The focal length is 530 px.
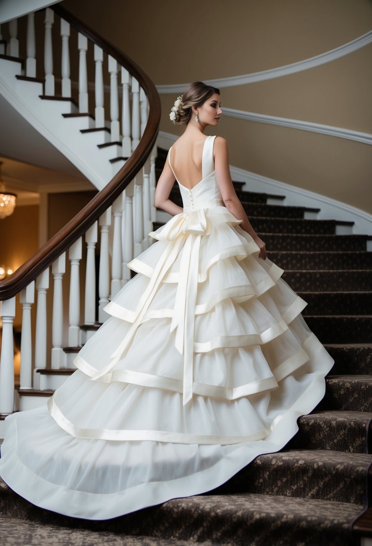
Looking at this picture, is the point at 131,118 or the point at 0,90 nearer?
the point at 0,90

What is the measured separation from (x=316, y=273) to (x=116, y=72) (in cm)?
229

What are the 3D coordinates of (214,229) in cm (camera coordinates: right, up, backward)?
(13, 20, -241)

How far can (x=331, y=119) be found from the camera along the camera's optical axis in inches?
198

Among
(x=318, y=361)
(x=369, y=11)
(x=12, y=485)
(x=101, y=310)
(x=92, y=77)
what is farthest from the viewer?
(x=92, y=77)

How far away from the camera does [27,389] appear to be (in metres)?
2.74

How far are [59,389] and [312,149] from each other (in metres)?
3.79

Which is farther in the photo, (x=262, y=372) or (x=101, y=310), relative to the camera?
(x=101, y=310)

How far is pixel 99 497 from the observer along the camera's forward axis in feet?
6.01

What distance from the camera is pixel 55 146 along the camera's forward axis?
4418 mm

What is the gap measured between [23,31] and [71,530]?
18.2 feet

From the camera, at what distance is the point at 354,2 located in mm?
4934

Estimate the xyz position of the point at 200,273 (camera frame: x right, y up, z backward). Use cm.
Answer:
(6, 0, -228)

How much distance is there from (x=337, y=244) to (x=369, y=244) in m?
0.34

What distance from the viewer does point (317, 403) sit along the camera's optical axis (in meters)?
2.17

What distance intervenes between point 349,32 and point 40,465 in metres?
4.69

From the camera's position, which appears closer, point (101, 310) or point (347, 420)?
point (347, 420)

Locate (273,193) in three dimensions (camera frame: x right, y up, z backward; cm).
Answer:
(90, 81, -546)

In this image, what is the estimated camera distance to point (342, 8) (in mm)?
5020

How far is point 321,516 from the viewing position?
1.61 m

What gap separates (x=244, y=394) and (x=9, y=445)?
99 centimetres

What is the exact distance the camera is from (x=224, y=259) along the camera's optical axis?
230 cm

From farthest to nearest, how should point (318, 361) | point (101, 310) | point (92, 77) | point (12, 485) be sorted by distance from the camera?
point (92, 77), point (101, 310), point (318, 361), point (12, 485)
